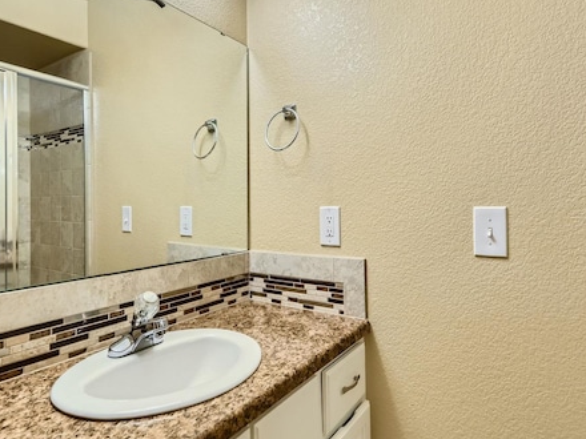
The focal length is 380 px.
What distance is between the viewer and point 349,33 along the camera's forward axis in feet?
3.94

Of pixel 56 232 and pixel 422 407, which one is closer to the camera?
pixel 56 232

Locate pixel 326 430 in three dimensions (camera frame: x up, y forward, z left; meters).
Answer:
(-0.53, 0.97, -0.08)

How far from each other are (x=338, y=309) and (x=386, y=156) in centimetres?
51

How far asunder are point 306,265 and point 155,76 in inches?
31.7

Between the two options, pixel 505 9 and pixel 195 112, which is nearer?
pixel 505 9

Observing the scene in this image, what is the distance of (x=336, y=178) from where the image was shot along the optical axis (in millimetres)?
1242

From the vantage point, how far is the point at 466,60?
1.03m

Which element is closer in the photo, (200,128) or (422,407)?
(422,407)

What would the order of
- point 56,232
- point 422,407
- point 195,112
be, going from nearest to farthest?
point 56,232 < point 422,407 < point 195,112

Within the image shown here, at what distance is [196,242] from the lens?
51.6 inches

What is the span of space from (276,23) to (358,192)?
702 millimetres

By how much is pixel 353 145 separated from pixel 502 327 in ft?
2.14

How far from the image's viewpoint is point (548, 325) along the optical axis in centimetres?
96

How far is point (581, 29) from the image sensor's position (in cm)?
90

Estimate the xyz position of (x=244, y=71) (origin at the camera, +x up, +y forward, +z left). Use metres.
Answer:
(0.57, 1.43, 0.19)

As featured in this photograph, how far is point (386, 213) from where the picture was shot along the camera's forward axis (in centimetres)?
116

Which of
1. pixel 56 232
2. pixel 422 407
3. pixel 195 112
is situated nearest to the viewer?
pixel 56 232

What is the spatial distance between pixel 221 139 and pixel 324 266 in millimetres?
603

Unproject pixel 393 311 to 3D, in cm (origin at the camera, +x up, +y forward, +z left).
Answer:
(-28, 116, -30)

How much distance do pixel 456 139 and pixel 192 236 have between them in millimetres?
883

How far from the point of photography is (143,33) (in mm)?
1132

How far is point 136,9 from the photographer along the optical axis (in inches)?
43.0
